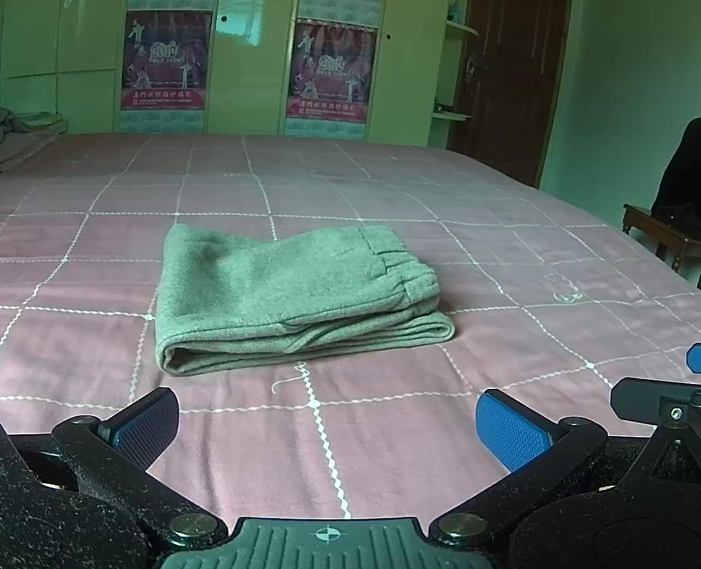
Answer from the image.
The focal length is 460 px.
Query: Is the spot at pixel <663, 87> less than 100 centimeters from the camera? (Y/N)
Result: N
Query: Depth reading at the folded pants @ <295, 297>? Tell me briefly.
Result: About 47.3 centimeters from the camera.
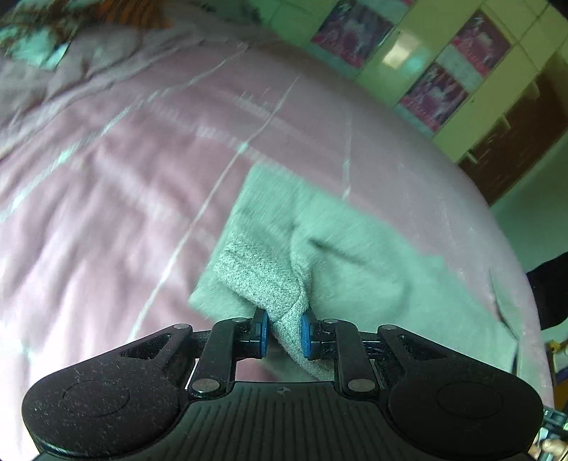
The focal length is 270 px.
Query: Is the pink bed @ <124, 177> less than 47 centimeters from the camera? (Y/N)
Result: Y
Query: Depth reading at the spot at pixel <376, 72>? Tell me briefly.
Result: About 153.8 centimeters from the camera.
